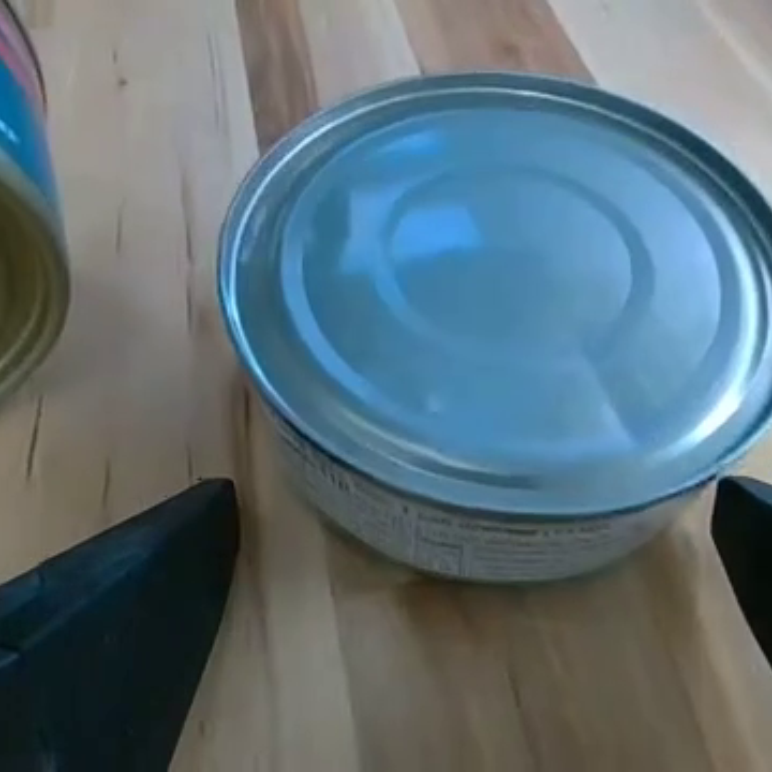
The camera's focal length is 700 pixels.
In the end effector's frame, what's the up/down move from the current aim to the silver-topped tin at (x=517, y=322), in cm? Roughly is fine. A correction of 3 centimeters up.
